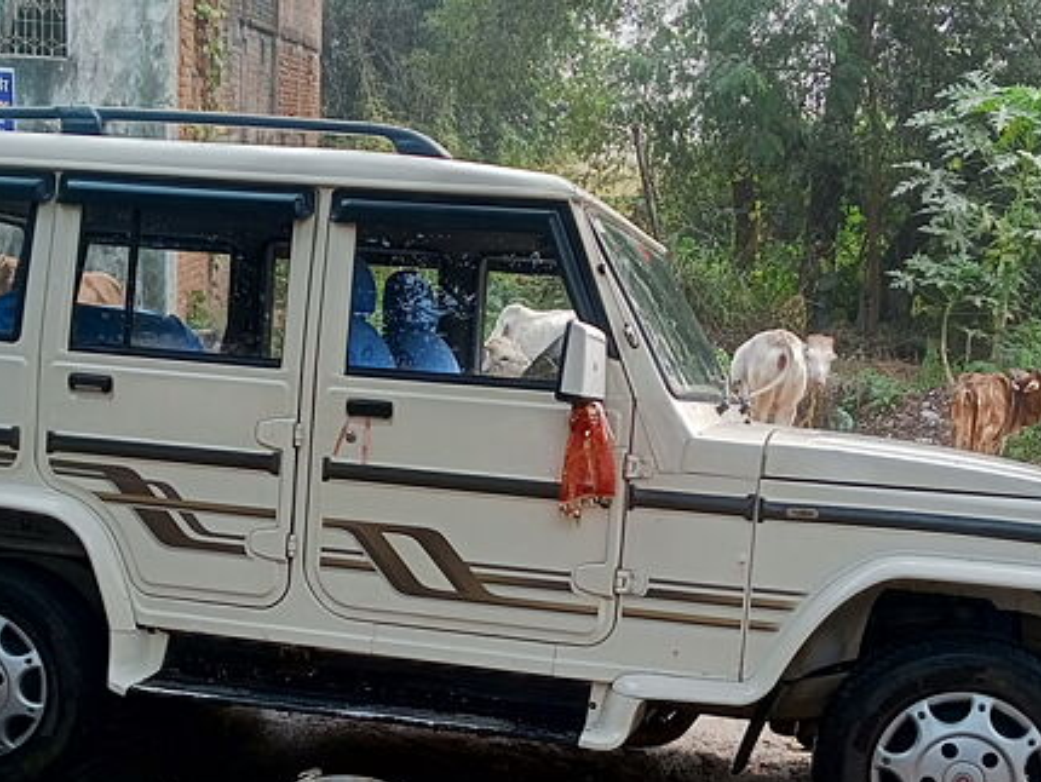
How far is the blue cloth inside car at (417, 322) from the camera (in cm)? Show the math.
Edge pixels: (395, 271), (430, 373)
Physical size: about 35.3 cm
Size in the image = sqrt((430 - 395)^2 + (373 - 271)^2) = 108 px
Focal length: about 1540 px
Distance = focal length * physical size / size in the image = 1540 * 35.3 / 108 = 503.4 cm
